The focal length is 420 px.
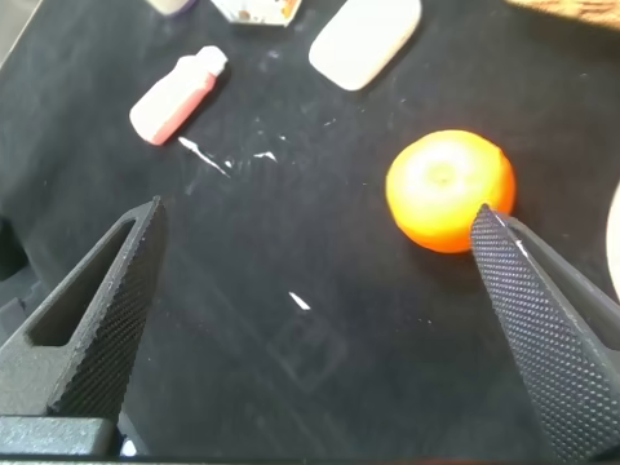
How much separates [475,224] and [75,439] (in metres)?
0.114

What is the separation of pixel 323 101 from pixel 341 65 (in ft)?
0.106

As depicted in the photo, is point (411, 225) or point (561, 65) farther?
point (561, 65)

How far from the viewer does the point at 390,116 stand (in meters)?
0.329

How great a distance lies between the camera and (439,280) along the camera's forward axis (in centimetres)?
28.2

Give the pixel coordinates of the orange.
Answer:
[448,187]

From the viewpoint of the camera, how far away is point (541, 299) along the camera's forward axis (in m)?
0.094

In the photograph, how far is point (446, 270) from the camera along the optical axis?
28.2cm

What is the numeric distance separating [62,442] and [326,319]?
0.256 metres

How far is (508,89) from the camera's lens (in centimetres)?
29.6

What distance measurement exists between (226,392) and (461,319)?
186 mm

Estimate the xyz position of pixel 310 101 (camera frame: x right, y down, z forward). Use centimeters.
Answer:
(0.0, -11.4, 36.7)

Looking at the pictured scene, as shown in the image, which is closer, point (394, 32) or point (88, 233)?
point (394, 32)

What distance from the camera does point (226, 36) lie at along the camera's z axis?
1.439 feet

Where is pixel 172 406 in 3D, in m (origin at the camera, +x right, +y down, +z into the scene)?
(-0.117, 0.148, 0.347)

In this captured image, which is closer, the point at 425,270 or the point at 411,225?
the point at 411,225

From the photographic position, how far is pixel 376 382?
0.922ft

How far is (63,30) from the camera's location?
602 millimetres
